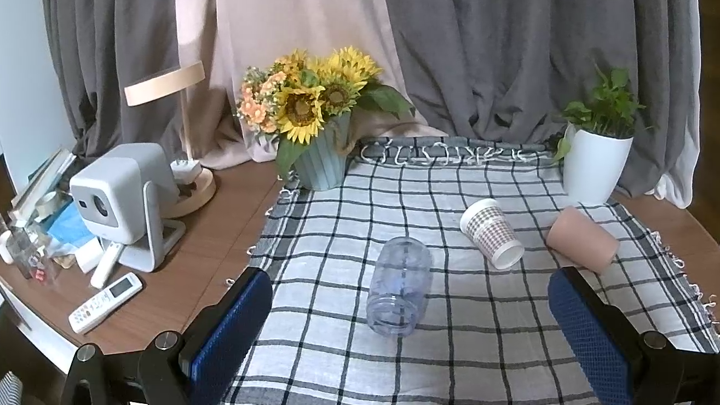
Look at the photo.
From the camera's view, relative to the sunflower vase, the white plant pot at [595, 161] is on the right.
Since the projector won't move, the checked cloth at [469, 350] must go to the left in the image to meet it.
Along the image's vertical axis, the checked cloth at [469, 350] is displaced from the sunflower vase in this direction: down.
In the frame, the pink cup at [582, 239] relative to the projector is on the right.
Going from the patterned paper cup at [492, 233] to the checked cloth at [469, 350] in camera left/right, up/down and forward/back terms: 4.8 cm to the left, 12.0 cm down and 11.5 cm back.
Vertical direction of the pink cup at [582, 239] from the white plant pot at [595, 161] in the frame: down
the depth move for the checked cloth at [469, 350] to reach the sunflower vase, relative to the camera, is farther
